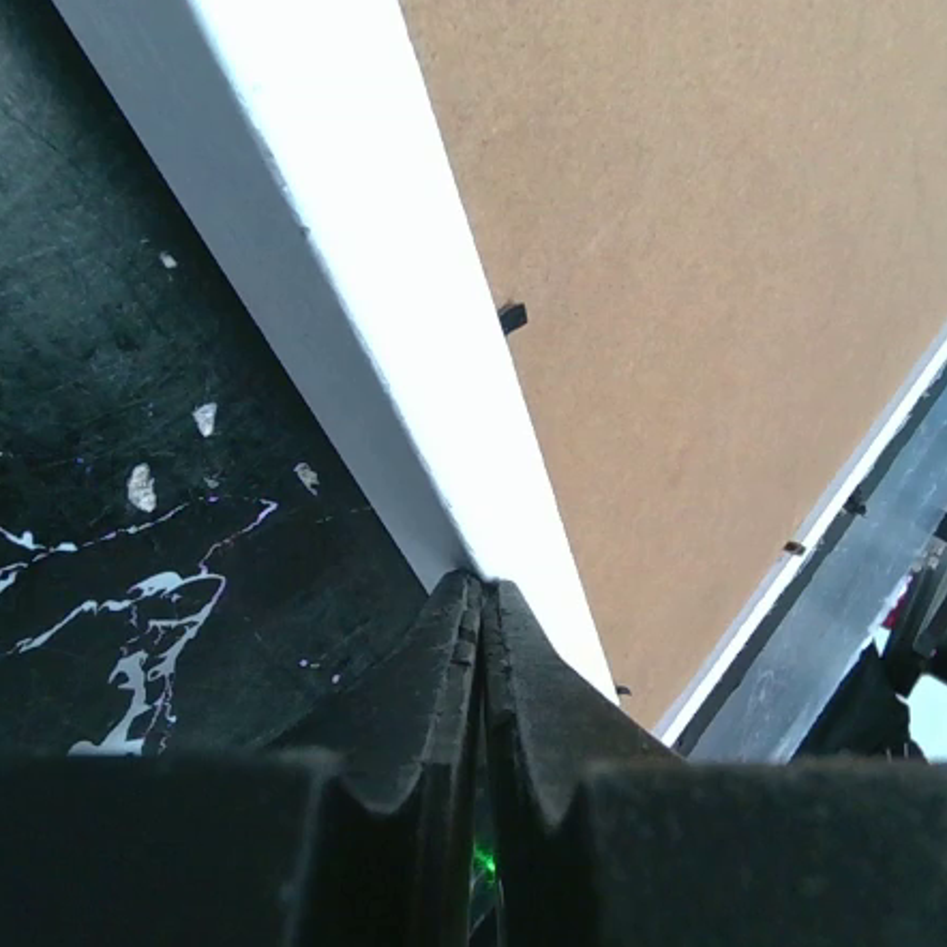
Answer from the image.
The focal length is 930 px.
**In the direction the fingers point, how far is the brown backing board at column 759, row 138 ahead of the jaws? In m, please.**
Approximately 0.069 m.

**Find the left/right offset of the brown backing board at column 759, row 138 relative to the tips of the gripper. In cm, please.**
Approximately 5.0 cm to the right.

